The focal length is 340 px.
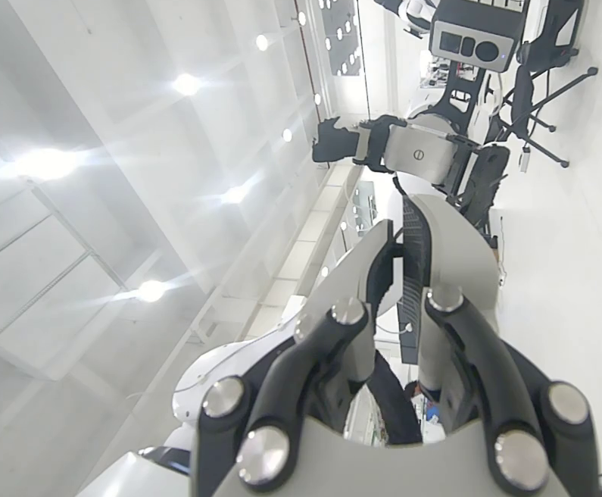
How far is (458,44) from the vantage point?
0.221m

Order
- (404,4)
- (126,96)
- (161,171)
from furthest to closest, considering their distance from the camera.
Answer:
(161,171)
(126,96)
(404,4)

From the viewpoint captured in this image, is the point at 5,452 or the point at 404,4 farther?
the point at 5,452

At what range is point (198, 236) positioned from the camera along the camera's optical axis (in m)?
4.885

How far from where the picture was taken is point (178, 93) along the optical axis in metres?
4.306

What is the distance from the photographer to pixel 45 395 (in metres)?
3.947

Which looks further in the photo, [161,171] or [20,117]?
[161,171]

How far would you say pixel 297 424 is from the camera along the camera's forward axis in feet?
0.229

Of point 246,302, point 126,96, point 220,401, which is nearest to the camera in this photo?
point 220,401

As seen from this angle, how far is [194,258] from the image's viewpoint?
16.028 ft

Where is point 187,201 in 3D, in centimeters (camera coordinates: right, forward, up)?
(-129.1, 466.6, 61.4)

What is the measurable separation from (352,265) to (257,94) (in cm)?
562.5

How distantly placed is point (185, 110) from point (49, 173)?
145.4 cm

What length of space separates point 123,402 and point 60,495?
82.5 cm

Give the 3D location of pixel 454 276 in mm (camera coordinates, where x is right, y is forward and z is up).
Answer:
(44, 90, -8)

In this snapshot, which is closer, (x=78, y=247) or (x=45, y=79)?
(x=45, y=79)

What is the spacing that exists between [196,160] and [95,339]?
2161mm

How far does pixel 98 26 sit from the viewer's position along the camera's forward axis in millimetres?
3664

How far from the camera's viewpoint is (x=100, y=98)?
3.791m

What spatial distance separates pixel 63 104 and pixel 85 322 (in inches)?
81.28

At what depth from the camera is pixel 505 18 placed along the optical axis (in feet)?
0.652

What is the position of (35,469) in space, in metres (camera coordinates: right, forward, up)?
(-2.211, 3.986, -1.924)

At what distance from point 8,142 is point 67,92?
606 mm
